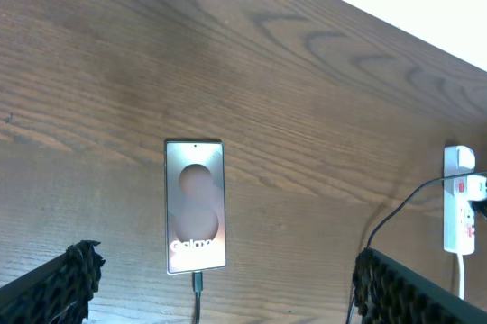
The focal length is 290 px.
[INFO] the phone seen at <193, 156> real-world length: 0.166m
